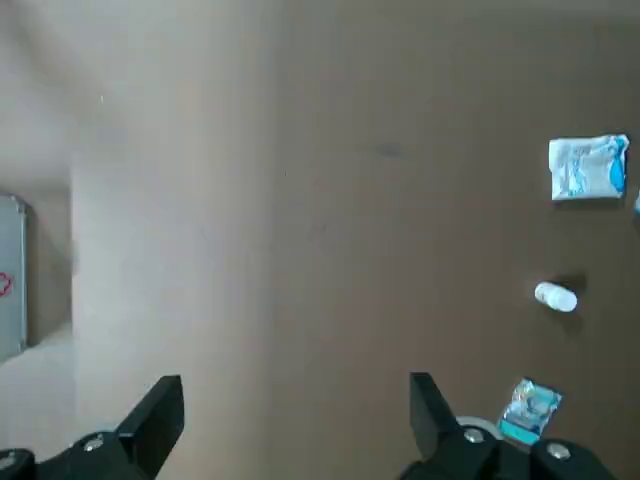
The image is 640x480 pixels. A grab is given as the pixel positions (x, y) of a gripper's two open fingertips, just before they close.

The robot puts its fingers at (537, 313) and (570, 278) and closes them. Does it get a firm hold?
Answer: Yes

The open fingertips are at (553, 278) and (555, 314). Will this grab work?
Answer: Yes

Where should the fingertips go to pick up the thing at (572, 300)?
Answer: [[546, 311], [562, 280]]

